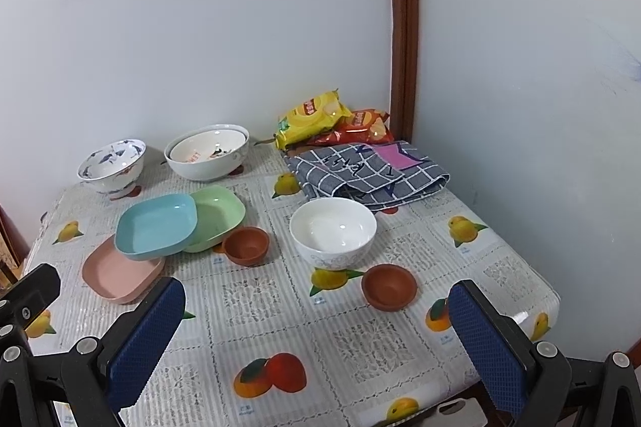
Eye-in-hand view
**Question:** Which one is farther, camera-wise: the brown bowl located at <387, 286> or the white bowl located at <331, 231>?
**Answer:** the white bowl

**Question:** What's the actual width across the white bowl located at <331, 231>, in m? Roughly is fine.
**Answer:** roughly 0.12 metres

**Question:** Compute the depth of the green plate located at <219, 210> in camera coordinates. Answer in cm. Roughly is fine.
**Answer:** roughly 56 centimetres

